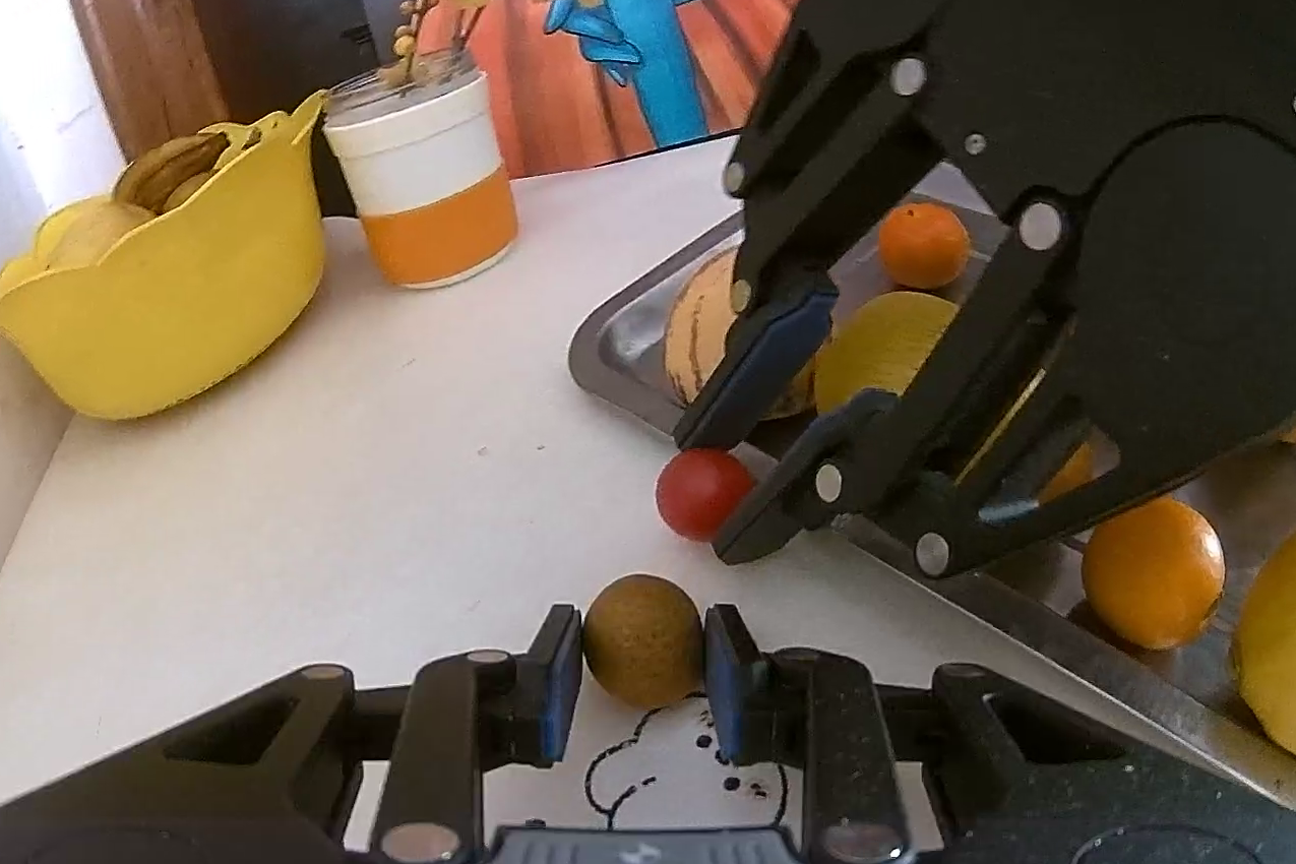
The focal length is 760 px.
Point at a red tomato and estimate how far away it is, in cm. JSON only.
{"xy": [705, 482], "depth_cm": 17.3}
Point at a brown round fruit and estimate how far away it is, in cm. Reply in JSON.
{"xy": [643, 628], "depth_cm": 14.8}
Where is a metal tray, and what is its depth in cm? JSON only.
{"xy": [1253, 496], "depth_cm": 15.8}
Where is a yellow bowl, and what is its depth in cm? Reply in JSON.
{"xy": [197, 289], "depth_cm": 26.8}
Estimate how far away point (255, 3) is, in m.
0.506
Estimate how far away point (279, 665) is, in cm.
18.3
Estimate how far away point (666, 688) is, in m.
0.147
